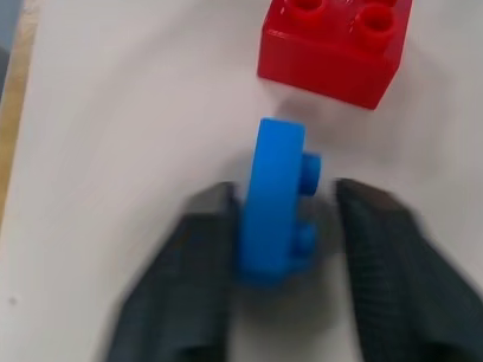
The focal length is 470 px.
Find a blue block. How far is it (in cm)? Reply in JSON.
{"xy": [275, 200], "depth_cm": 8.9}
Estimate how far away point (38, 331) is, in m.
0.095
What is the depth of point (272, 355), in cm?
9.3
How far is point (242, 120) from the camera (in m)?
0.116
